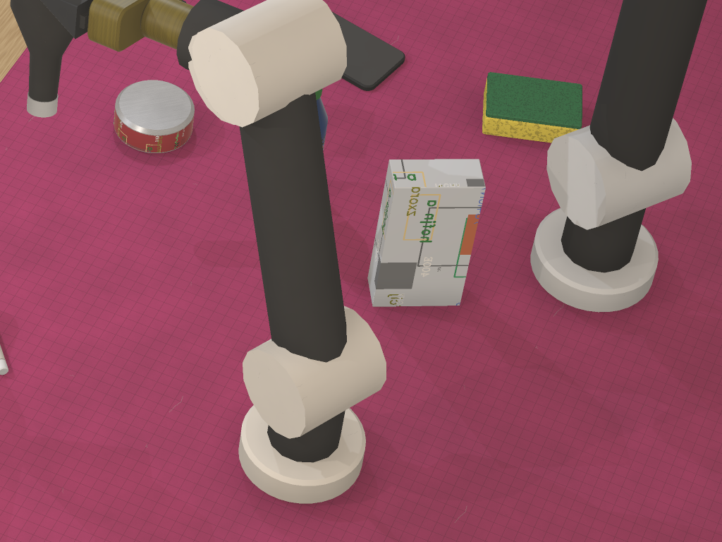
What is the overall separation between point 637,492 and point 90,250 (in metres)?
0.613

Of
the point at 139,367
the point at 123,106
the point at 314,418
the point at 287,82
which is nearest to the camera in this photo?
the point at 287,82

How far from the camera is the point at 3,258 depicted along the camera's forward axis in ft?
9.060

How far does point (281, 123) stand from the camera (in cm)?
236.2

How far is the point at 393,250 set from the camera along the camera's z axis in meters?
2.718

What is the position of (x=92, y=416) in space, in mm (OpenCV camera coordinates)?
(-261, 142, 2634)

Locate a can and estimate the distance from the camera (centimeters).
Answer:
(154, 116), 288.0 centimeters

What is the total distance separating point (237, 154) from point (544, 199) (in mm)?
335

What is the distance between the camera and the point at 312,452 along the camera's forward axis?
2.573 metres

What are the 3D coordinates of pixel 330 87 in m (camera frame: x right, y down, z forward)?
(-0.034, -0.203, 2.996)

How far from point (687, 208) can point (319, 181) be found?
0.653 metres

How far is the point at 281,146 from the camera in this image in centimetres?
237.3

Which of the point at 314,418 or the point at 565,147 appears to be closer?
the point at 314,418

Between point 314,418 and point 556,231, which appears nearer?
point 314,418

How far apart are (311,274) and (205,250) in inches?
14.92

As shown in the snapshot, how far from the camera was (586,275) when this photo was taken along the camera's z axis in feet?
9.179

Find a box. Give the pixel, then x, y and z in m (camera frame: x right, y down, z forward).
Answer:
[425, 232], at (0.065, -0.038, 2.705)

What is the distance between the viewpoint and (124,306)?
2.737 metres

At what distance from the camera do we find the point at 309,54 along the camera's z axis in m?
2.336
